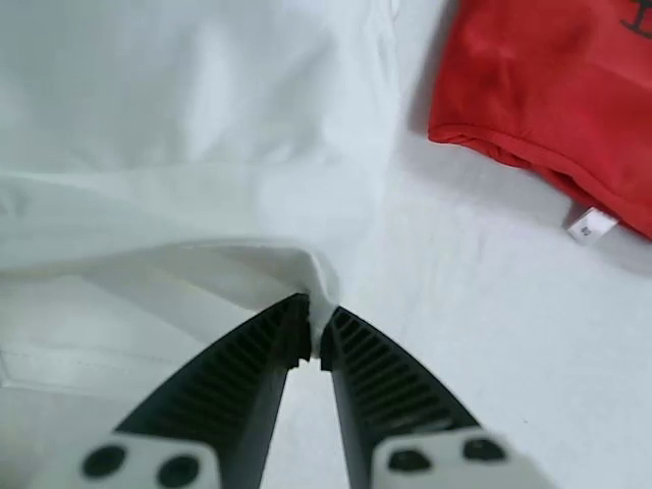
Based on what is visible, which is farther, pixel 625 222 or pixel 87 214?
pixel 625 222

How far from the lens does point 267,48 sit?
18.7cm

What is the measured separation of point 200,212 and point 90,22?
3.41 inches

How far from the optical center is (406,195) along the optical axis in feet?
0.680

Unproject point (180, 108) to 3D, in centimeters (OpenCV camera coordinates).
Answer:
(-6.1, -5.4, 18.2)

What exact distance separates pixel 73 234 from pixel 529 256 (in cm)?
19.5

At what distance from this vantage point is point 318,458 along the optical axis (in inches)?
8.01

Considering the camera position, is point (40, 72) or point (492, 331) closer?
point (40, 72)

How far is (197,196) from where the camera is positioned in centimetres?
18.4

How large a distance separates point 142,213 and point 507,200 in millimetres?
160

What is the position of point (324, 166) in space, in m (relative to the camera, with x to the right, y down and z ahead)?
(-0.005, -0.032, 0.190)

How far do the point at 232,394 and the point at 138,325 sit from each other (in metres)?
0.114

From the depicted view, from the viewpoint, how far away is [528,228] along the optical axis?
0.216 metres

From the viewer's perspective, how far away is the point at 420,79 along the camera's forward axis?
0.679 ft

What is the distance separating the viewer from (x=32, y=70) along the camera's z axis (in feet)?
0.581

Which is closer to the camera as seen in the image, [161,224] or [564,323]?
[161,224]

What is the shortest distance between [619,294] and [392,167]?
0.128 m

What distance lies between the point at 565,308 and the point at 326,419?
0.408ft

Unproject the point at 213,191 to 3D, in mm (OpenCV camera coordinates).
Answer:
(-49, -22, 184)

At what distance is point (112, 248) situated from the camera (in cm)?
17.7

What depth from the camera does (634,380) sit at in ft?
0.742
